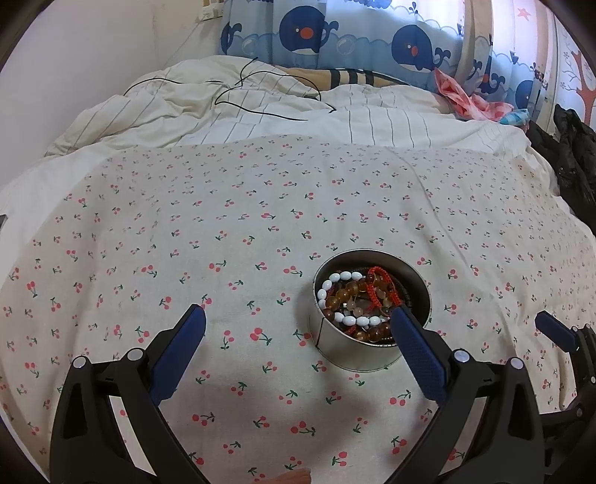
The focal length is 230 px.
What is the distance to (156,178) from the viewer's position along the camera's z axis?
1.218 ft

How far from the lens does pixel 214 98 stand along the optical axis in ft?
1.829

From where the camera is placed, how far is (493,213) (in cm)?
29.1

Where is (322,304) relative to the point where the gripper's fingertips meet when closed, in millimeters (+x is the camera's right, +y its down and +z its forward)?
(21, 14, 44)

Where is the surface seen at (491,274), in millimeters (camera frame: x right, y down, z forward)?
(250, 41, 212)

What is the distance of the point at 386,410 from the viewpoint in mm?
134

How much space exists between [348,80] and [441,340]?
94.8 centimetres

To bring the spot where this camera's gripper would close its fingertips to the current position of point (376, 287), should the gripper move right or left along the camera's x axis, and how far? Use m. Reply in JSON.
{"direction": "right", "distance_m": 0.067}

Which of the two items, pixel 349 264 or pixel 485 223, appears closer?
pixel 349 264

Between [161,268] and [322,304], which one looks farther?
[161,268]

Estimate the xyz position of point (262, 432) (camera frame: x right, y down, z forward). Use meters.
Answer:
(-0.026, 0.144, 0.129)

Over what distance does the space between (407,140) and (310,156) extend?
0.288 metres

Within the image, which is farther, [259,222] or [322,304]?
[259,222]

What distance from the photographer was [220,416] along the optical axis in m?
0.135

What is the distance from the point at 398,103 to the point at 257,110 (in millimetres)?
484

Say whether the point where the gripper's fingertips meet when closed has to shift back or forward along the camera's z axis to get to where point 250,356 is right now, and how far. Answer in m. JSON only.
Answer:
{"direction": "forward", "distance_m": 0.039}

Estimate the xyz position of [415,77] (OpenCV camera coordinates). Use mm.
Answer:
(538, -746, 728)

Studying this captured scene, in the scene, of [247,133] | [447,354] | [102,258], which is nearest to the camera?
[447,354]

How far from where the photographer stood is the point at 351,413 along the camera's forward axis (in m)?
0.136

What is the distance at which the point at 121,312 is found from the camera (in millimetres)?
185

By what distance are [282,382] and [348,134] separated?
0.506 metres

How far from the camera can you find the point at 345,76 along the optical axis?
0.719 m

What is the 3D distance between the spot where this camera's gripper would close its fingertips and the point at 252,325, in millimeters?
79

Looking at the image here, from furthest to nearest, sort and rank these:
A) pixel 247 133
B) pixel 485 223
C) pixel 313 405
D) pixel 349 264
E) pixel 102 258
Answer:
pixel 247 133
pixel 485 223
pixel 102 258
pixel 349 264
pixel 313 405

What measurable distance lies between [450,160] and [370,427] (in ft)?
1.667

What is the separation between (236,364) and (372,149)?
0.463 meters

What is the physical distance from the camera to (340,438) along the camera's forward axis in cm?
12.3
